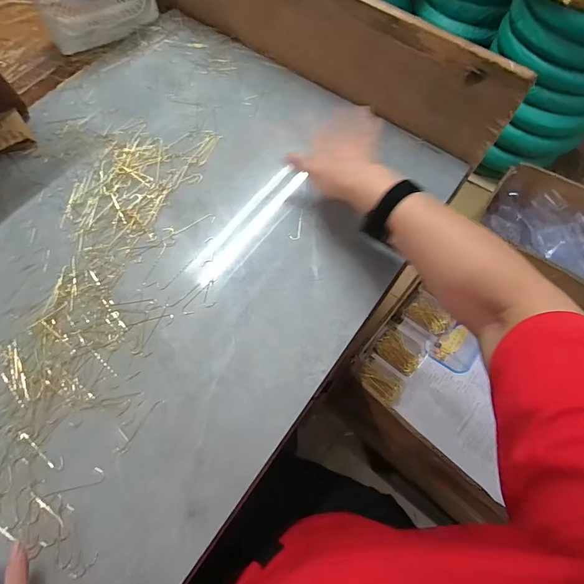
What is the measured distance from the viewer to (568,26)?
1162 mm

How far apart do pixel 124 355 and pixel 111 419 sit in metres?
0.071

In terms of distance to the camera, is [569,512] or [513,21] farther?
[513,21]

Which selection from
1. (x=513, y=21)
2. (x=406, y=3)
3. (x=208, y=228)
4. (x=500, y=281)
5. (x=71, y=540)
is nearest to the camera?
(x=500, y=281)

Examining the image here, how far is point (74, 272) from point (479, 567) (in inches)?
19.28

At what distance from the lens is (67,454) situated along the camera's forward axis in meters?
0.380

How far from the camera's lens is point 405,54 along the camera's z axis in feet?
1.660

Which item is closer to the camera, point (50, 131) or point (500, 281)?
point (500, 281)

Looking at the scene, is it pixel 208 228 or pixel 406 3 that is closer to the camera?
pixel 208 228

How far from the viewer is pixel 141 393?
0.409 metres

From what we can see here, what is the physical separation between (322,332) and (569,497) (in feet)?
0.908

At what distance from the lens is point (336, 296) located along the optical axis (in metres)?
0.459

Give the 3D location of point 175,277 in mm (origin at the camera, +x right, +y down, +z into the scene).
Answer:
(-148, -18, 464)

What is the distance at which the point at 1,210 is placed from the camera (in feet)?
1.625

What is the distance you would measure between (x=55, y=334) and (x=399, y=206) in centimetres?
41.3

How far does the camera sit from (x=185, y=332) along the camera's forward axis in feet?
1.423

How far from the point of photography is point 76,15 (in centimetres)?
61.9

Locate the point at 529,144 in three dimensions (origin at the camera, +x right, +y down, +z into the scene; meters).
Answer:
(0.898, -0.559, 1.387)

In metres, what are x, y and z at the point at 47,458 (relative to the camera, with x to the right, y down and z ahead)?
(-0.252, 0.172, 0.378)

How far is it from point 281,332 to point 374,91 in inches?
16.58

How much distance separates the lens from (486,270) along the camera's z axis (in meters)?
0.305

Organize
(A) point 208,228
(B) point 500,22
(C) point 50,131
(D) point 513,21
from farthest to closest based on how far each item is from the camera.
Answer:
(B) point 500,22, (D) point 513,21, (C) point 50,131, (A) point 208,228

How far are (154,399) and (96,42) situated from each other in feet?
2.122
